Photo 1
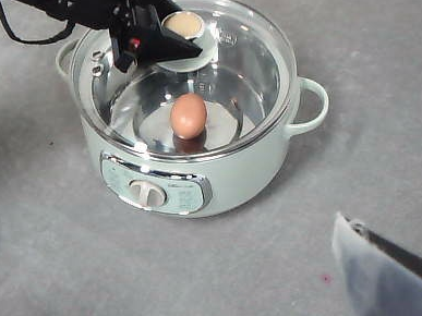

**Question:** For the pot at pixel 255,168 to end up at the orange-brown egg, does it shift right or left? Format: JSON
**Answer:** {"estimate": "left"}

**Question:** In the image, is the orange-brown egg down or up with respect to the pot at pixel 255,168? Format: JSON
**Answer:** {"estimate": "up"}

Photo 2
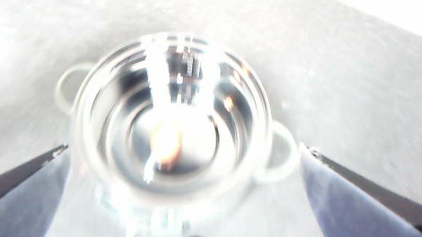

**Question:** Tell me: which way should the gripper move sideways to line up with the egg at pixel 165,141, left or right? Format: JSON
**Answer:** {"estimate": "left"}

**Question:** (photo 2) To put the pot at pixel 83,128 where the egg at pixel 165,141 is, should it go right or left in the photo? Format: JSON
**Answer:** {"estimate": "right"}

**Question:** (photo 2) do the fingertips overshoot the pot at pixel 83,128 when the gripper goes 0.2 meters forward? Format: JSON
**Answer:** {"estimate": false}

